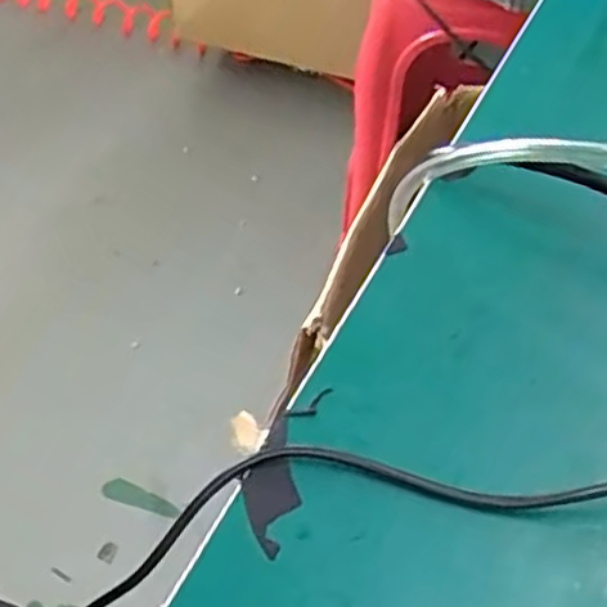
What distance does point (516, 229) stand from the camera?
29.3 cm

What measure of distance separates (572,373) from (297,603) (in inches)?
4.22

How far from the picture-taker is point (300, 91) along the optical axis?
162.7 cm

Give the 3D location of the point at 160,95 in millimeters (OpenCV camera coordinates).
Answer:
(-268, -387, 1657)

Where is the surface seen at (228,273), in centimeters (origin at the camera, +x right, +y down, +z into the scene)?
(-11.4, -4.5, 132.1)

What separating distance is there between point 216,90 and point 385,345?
58.36 inches

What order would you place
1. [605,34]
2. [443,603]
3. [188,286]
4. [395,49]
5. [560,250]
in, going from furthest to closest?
[188,286], [395,49], [605,34], [560,250], [443,603]

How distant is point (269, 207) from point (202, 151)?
18.9 centimetres

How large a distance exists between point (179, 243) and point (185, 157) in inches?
6.86

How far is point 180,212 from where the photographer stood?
4.849 feet

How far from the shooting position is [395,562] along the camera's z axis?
217mm

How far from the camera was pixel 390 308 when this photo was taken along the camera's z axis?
0.28 m

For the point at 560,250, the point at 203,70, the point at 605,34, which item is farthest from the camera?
the point at 203,70

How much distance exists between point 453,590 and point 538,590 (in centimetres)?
2.1

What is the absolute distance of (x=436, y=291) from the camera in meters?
0.28

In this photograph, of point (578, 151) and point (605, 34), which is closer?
point (578, 151)

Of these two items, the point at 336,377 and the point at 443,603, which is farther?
the point at 336,377

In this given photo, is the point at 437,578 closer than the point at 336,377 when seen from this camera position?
Yes

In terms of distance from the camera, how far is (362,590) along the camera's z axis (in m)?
0.21

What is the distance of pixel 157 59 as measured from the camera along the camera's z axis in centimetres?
169.0

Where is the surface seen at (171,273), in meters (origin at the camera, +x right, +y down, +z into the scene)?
(-0.209, -0.047, 1.386)

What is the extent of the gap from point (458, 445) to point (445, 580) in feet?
0.13

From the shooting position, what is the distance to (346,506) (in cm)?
22.9
